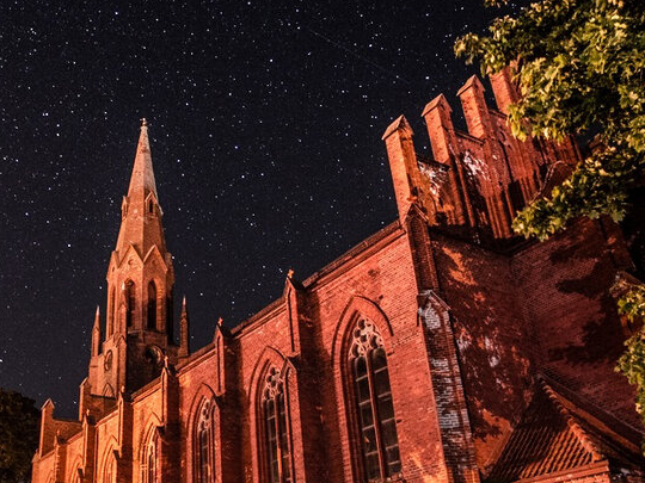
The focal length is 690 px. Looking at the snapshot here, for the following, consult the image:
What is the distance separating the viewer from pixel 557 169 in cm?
2105

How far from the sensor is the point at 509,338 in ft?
63.2

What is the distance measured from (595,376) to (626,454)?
3.03m

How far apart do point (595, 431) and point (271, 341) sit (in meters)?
9.98

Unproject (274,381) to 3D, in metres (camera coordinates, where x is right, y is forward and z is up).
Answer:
(-1.68, 22.49, -4.59)

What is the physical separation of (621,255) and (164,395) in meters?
15.9

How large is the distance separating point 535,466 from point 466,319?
4.09 metres

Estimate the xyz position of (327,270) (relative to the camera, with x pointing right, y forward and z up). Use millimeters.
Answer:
(21, 21313, -893)

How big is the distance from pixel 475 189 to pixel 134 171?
96.5 feet

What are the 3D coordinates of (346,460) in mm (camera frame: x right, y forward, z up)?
(532, 18848, -5913)

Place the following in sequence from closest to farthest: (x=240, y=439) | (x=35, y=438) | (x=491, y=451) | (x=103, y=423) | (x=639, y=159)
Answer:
(x=639, y=159) → (x=491, y=451) → (x=240, y=439) → (x=103, y=423) → (x=35, y=438)

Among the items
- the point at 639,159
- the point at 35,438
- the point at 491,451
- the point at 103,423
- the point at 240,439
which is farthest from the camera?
the point at 35,438

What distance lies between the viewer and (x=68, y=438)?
3381cm

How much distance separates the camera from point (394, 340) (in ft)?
61.6

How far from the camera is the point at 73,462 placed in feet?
105

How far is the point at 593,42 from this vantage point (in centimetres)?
889

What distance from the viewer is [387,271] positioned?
766 inches

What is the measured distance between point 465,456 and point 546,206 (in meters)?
7.89

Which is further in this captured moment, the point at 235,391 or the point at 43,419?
the point at 43,419

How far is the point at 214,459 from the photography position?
887 inches

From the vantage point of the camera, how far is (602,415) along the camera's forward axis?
17.1m

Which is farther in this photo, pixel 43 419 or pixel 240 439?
pixel 43 419
